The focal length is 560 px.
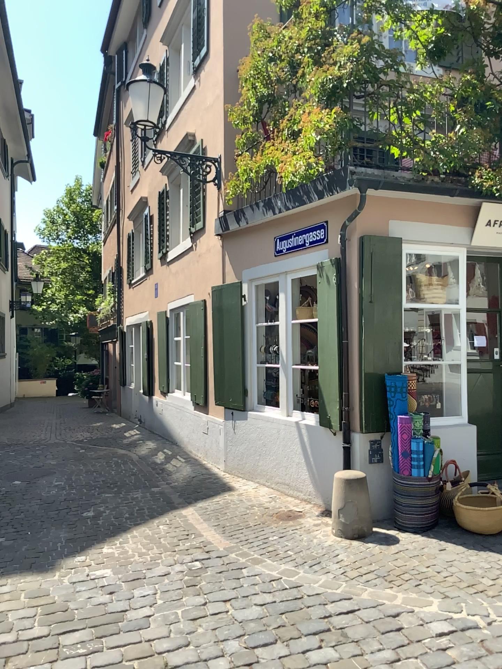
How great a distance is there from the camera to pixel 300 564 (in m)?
3.85

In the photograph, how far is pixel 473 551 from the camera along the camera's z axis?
13.4 feet

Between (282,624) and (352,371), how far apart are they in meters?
2.32

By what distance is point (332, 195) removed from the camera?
4.97 m

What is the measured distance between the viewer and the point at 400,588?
346cm

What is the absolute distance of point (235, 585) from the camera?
11.8 ft

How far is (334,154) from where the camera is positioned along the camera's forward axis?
4918 millimetres

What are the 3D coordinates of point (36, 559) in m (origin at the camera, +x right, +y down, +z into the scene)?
(-1.63, 1.72, 4.22)

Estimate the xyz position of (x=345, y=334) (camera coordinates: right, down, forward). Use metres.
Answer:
(0.82, 0.02, 4.90)

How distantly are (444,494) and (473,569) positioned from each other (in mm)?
876

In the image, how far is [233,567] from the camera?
12.7ft

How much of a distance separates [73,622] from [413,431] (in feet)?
9.34

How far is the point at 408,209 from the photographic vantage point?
4.98m

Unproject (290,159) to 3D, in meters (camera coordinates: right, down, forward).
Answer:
(0.33, -1.50, 4.83)

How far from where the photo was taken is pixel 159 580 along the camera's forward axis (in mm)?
3723
